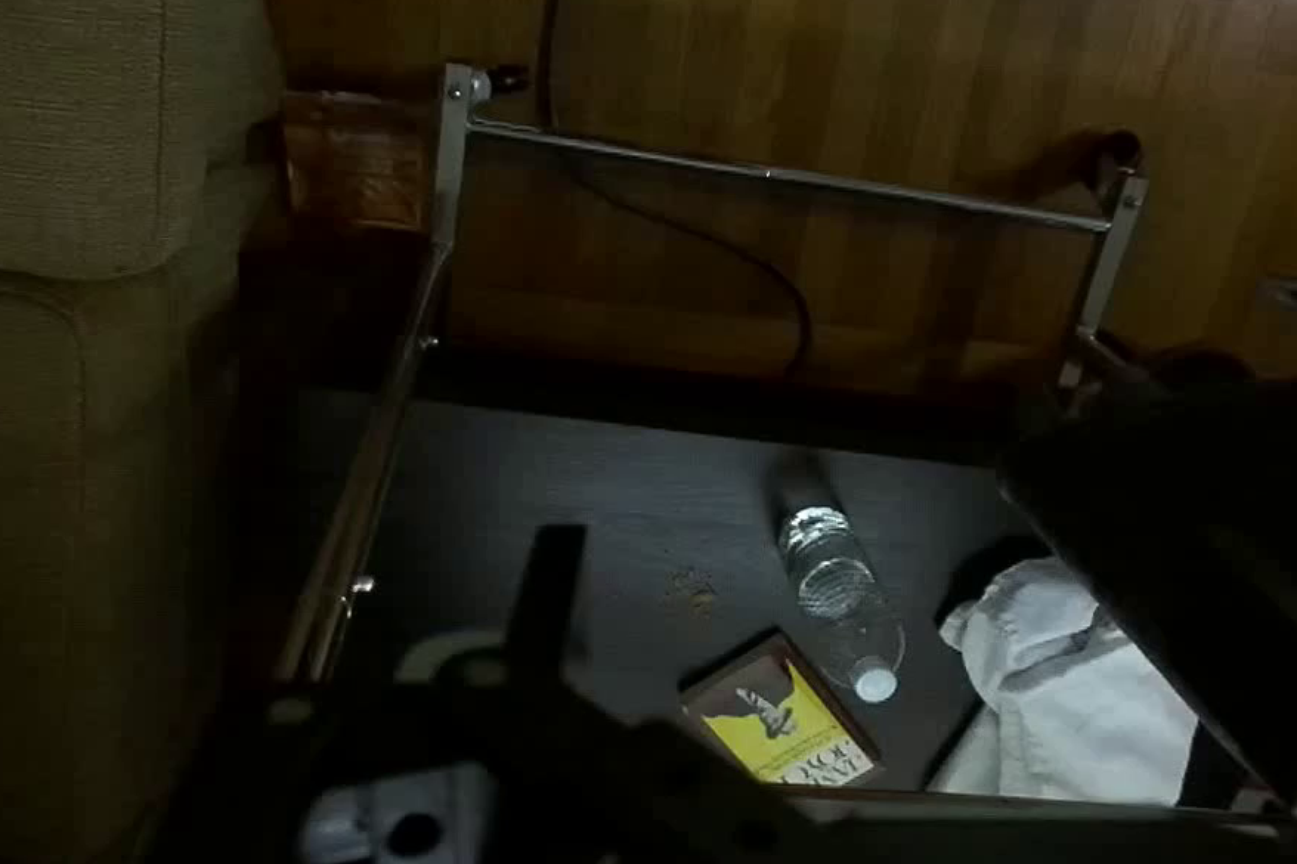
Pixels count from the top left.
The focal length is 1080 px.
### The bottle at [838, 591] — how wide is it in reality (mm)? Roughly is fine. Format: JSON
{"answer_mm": 59}

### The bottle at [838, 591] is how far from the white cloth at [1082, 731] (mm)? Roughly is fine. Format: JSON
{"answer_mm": 270}

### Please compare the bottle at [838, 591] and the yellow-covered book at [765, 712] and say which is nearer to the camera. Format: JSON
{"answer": "bottle"}

